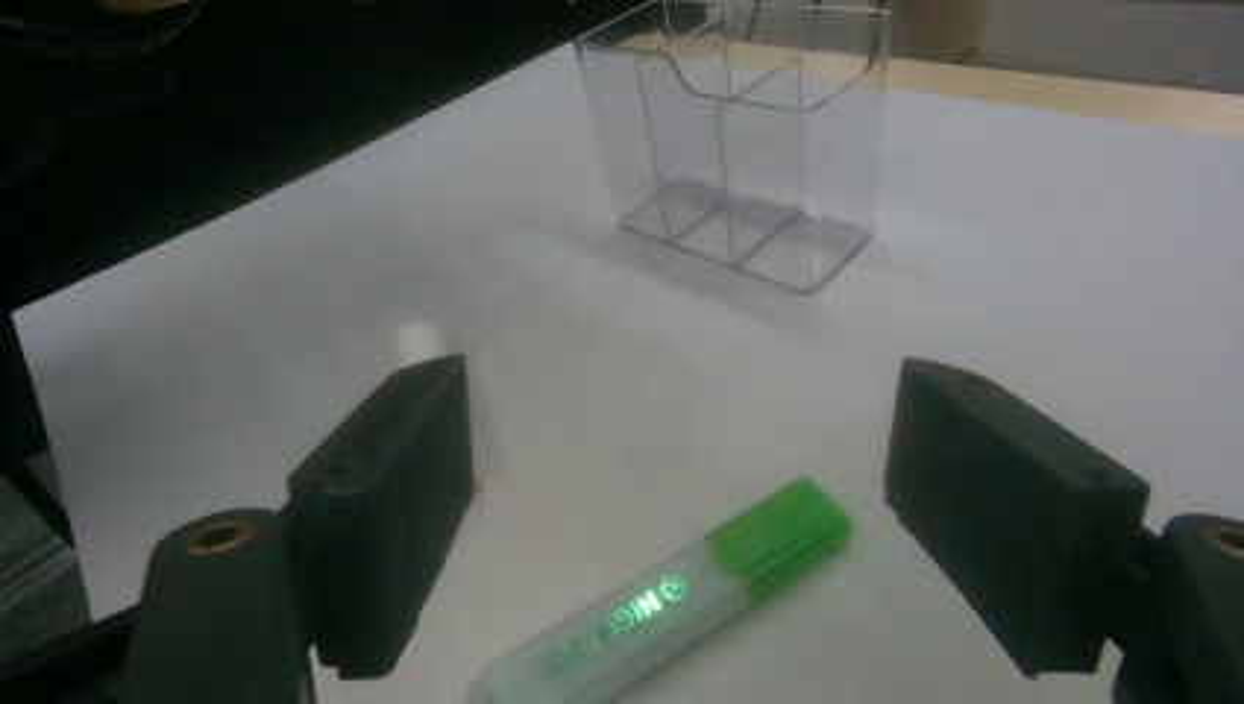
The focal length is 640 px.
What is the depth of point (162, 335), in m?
0.37
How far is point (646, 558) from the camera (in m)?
0.21
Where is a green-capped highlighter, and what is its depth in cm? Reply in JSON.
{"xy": [576, 667], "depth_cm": 17.2}
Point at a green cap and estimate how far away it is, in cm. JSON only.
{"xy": [793, 529], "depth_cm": 19.1}
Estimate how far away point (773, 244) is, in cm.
28.3
